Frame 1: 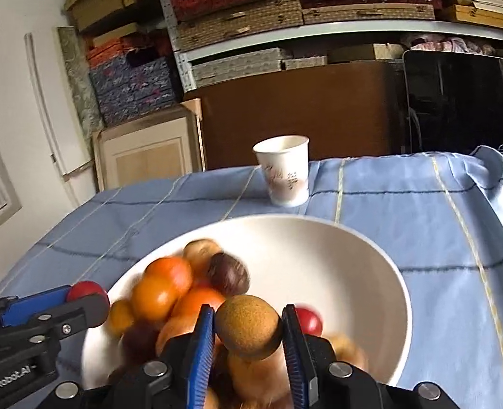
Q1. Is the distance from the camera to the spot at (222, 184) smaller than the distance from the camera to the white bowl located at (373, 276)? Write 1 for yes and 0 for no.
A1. 0

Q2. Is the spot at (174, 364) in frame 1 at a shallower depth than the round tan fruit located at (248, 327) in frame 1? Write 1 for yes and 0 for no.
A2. 1

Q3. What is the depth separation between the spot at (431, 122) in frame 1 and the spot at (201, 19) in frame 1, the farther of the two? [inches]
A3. 6 inches

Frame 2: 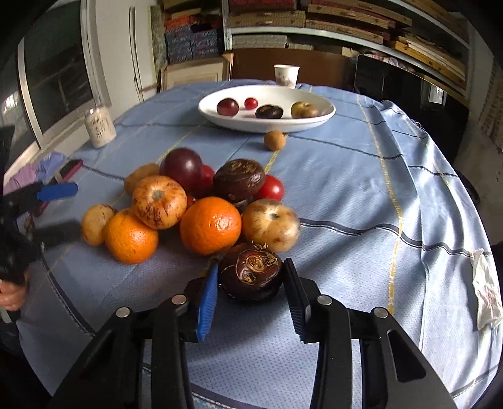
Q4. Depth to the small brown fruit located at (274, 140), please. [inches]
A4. 9 inches

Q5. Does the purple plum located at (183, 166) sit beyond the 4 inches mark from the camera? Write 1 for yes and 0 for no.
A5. 1

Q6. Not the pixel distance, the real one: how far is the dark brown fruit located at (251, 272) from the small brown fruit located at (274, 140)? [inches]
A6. 7 inches

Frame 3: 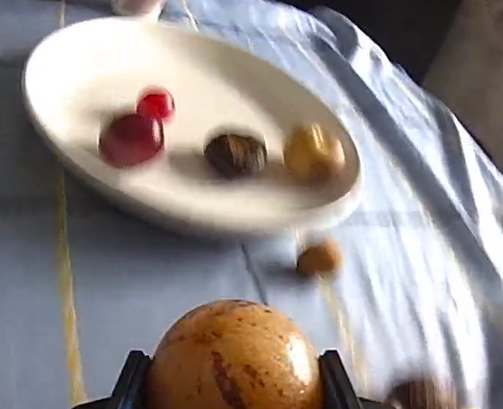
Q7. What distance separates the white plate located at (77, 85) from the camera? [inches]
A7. 13 inches

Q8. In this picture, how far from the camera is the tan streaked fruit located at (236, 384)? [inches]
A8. 4 inches

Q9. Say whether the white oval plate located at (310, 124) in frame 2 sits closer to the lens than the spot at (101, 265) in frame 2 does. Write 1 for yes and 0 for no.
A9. 0

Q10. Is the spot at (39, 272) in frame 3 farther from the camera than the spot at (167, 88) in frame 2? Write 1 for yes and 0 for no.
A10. 0

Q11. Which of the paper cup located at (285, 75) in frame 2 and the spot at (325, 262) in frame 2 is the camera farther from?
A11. the paper cup located at (285, 75) in frame 2

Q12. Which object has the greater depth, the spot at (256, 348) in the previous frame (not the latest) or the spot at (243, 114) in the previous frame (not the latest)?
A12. the spot at (243, 114) in the previous frame (not the latest)

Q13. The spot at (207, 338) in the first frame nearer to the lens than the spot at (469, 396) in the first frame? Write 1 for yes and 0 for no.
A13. 1

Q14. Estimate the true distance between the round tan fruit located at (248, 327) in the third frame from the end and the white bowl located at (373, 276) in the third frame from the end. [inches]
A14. 6 inches

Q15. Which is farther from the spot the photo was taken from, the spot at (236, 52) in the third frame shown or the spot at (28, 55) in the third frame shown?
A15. the spot at (236, 52) in the third frame shown

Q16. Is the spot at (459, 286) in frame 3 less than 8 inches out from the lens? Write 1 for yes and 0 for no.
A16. 0

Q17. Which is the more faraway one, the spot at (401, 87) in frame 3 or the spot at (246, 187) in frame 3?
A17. the spot at (401, 87) in frame 3

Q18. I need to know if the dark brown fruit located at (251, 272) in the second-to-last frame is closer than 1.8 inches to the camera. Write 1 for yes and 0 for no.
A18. 0

